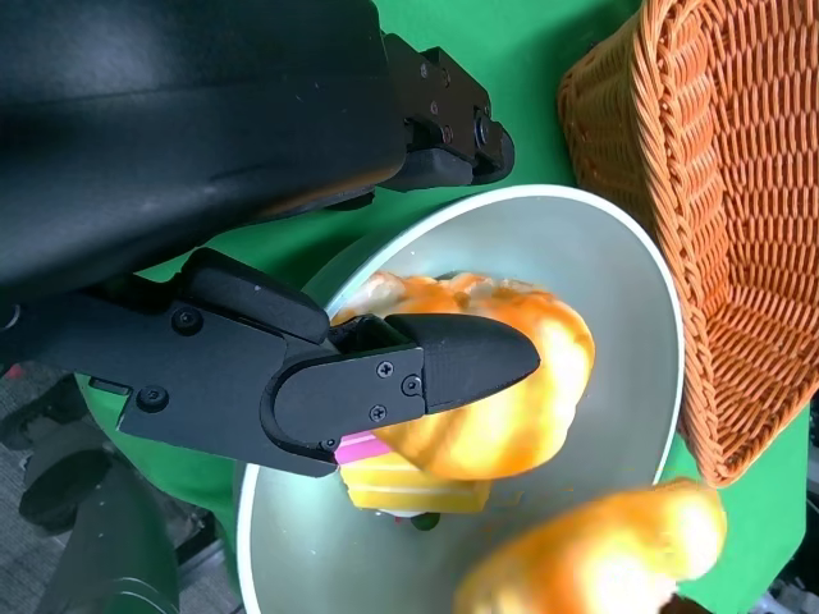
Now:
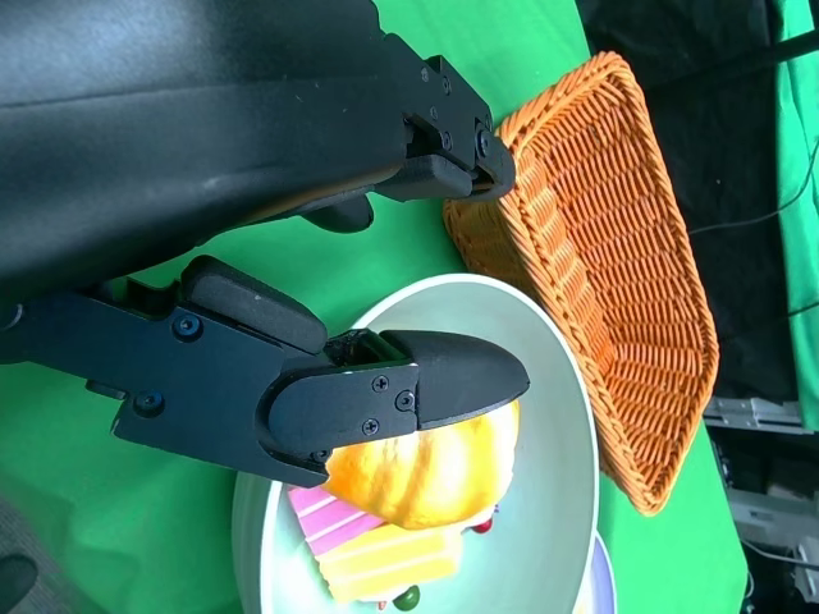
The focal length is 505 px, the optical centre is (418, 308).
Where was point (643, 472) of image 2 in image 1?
[722, 440]
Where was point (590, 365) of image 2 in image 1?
[697, 317]
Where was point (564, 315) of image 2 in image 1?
[682, 252]
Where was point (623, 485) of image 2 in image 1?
[696, 452]
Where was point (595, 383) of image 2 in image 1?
[697, 338]
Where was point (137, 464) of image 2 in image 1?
hidden
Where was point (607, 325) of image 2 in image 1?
[729, 261]
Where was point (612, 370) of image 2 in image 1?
[719, 314]
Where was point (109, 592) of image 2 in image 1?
[129, 450]
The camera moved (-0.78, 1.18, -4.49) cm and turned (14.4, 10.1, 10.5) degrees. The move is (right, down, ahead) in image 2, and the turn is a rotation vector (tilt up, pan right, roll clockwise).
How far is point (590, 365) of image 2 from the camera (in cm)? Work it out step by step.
In image 1: (697, 317)
Lens distortion: small
Corrected for the turn = (697, 317) rotated by (-14.4, -10.1, -10.5) degrees = (604, 400)
Parallax in y = 400 - 365 = 35 px
Pixels from centre = 400 - 308 = 92 px
Depth = (focal length * move down - pixels from centre * move ahead) / parallax = (505 * 1.18 - 92 * (-4.49)) / 35 = (595.9 - (-413.08)) / 35 = 1008.98 / 35 = 28.8 cm
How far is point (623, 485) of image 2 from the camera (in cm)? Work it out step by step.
In image 1: (696, 452)
Lens distortion: small
Corrected for the turn = (696, 452) rotated by (-14.4, -10.1, -10.5) degrees = (642, 535)
Parallax in y = 535 - 485 = 50 px
Pixels from centre = 535 - 308 = 227 px
Depth = (focal length * move down - pixels from centre * move ahead) / parallax = (505 * 1.18 - 227 * (-4.49)) / 50 = (595.9 - (-1019.23)) / 50 = 1615.13 / 50 = 32.3 cm
